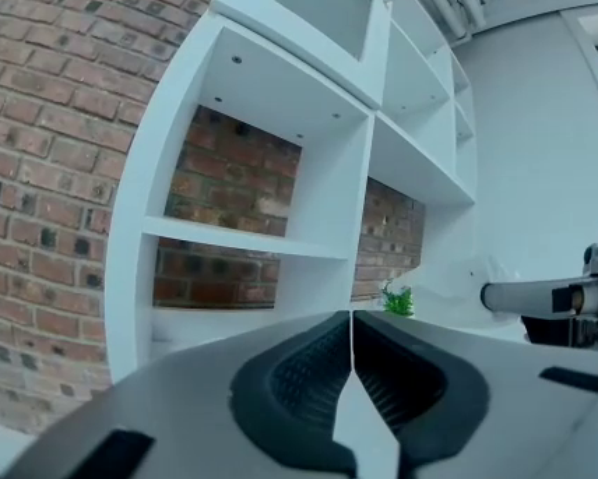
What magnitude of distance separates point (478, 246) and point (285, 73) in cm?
87.9

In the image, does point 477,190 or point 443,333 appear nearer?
point 443,333

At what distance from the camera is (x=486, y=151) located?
657mm

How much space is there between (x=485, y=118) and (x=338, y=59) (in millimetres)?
1102

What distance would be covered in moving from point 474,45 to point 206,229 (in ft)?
6.186

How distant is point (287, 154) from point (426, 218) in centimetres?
69.8

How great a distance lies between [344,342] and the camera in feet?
0.338

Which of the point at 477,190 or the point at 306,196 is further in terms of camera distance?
the point at 477,190

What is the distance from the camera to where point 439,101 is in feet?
1.736

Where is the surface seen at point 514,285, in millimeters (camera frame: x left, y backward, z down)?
(-166, -114, 44)

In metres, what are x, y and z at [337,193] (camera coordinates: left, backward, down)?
(-0.063, -0.346, -0.078)

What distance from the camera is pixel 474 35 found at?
2.400 ft

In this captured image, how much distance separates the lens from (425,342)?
6.8cm

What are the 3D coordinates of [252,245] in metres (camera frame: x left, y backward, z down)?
(0.050, -0.232, 0.006)

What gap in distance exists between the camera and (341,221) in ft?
1.085

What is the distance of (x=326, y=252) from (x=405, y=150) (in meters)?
0.325

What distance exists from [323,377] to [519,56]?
5.677ft

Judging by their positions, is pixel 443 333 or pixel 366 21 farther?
pixel 366 21

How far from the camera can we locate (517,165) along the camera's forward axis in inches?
21.48

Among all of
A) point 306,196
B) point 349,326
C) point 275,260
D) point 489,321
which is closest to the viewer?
point 349,326

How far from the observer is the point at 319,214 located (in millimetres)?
385

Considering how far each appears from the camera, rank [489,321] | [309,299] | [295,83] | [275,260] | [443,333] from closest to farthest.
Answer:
[443,333] → [489,321] → [295,83] → [309,299] → [275,260]

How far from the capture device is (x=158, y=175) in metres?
0.202
